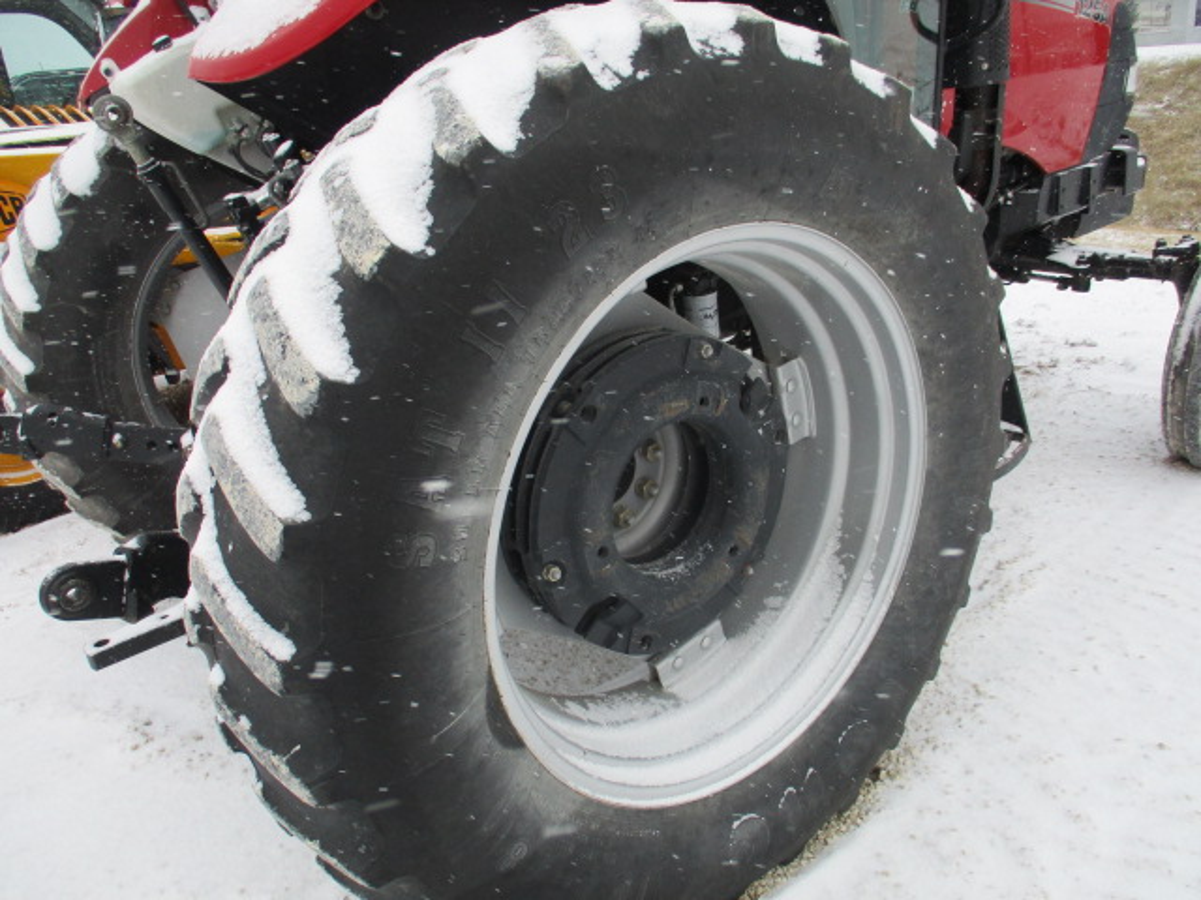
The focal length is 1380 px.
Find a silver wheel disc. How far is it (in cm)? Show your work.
Pixel: (796, 572)
Opposite edges: (616, 803), (869, 269)
Apparent size = sqrt((869 - 616)^2 + (803 - 269)^2) = 591 px
Real size: about 110.8 cm
Distance from the camera = focal length * real size / apparent size = 1380 * 110.8 / 591 = 258.7 cm
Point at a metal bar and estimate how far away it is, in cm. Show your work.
Pixel: (137, 638)
Opposite edges: (89, 660), (182, 617)
Apparent size = sqrt((182 - 89)^2 + (660 - 617)^2) = 102 px
Real size: about 19.3 cm
Distance from the camera = focal length * real size / apparent size = 1380 * 19.3 / 102 = 261.1 cm
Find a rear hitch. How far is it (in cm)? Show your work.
Pixel: (124, 595)
Opposite edges: (53, 617), (186, 570)
Apparent size = sqrt((186 - 53)^2 + (617 - 570)^2) = 141 px
Real size: about 28.1 cm
Distance from the camera = focal length * real size / apparent size = 1380 * 28.1 / 141 = 275.0 cm
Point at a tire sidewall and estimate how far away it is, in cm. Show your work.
Pixel: (507, 374)
Opposite edges: (456, 863), (817, 75)
Apparent size = sqrt((817 - 456)^2 + (863 - 75)^2) = 867 px
Real size: about 125.8 cm
Distance from the camera = focal length * real size / apparent size = 1380 * 125.8 / 867 = 200.2 cm
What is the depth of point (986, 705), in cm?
286.4
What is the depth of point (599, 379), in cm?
233.4
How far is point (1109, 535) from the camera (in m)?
3.62
